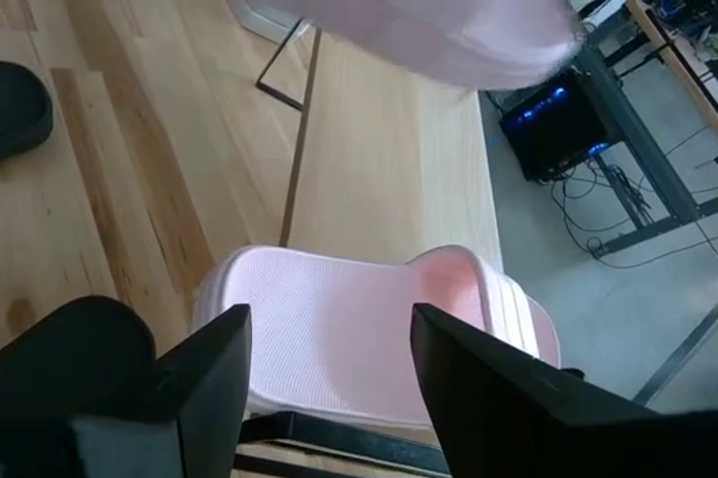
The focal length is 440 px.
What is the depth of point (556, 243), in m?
2.627
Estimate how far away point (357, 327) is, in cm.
21.6
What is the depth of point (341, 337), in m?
0.209
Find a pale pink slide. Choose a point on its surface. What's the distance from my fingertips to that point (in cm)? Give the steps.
Where the fingertips would meet: at (338, 322), depth: about 10.9 cm
Pale pink slide: at (331, 304), depth: about 21.4 cm
Ahead = object depth - fingertip depth = 21.4 - 10.9 = 10.5 cm
Right of the fingertips: about 0.7 cm
Down from the fingertips: about 0.9 cm
Distance = sqrt(ahead^2 + right^2 + down^2) = sqrt(10.5^2 + 0.7^2 + 0.9^2) = 10.6 cm
